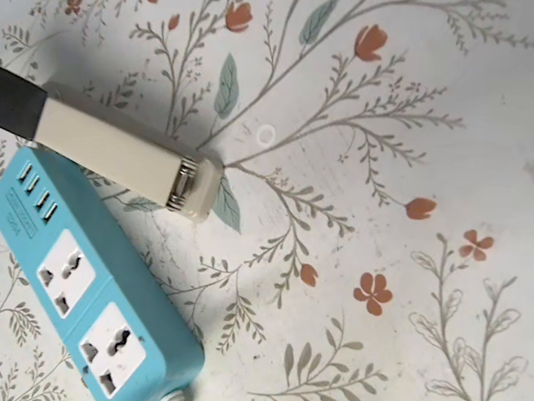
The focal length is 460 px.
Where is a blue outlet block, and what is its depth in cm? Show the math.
Position in the image: (136, 352)
Edge pixels: (45, 311), (135, 250)
Size in the image = √((135 − 45)² + (311 − 250)²) = 109 px
Actual size ≈ 5.8 cm
Distance from the camera = focal length × actual size ÷ size in the image = 460 × 5.8 ÷ 109 = 24.5 cm
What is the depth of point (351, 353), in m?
0.209
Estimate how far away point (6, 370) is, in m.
0.313
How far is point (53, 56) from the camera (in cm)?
30.4
